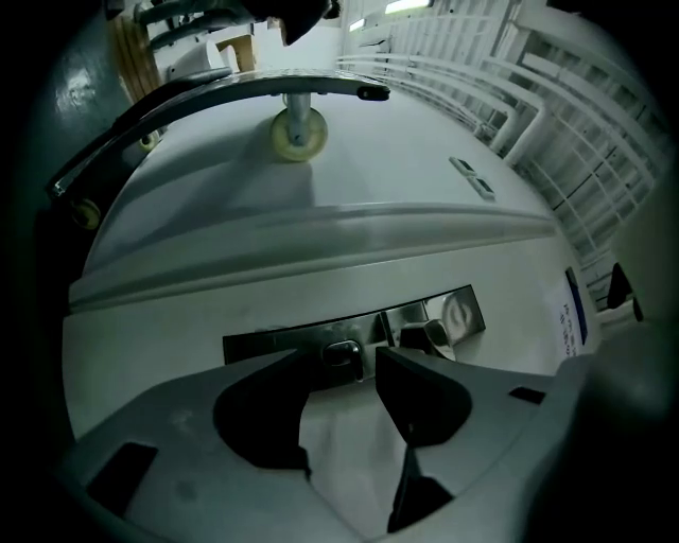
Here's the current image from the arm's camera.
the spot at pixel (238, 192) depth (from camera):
28cm.
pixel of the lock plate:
(271, 344)
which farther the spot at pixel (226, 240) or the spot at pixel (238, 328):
The spot at pixel (226, 240).
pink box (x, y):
Not in this picture.
